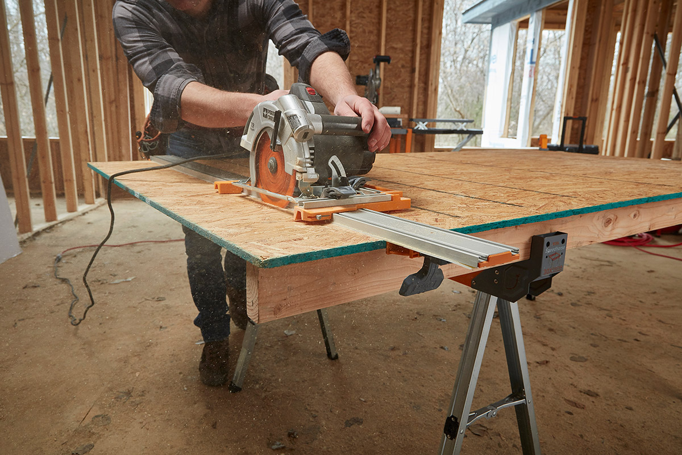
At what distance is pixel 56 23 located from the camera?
127 inches

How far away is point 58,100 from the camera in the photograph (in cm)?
338

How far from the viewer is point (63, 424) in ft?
4.38

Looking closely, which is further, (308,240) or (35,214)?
(35,214)

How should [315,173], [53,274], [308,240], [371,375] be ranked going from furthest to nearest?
[53,274], [371,375], [315,173], [308,240]

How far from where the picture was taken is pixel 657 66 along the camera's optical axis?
14.5 feet

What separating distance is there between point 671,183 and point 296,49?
3.97ft

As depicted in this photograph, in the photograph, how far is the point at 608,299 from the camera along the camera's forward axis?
241cm

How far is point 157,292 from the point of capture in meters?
2.36

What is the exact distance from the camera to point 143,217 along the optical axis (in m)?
3.79

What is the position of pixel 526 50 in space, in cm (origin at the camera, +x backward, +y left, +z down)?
(-698, -301, -286)

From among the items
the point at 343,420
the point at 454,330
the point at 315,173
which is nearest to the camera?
the point at 315,173

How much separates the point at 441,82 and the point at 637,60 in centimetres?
536

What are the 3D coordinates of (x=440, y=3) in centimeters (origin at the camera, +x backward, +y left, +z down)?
(-500, -116, -260)

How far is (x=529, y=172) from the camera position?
5.01ft

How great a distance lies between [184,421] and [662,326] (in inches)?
86.0

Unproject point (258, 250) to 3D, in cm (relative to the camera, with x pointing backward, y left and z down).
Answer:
(-58, 11, 3)

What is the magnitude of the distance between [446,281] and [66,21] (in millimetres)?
3495

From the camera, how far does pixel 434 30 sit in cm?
504

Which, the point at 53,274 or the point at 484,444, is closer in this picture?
the point at 484,444

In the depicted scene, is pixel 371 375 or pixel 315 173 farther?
pixel 371 375

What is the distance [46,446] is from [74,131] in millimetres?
3214

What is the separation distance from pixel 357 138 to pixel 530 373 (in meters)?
1.31
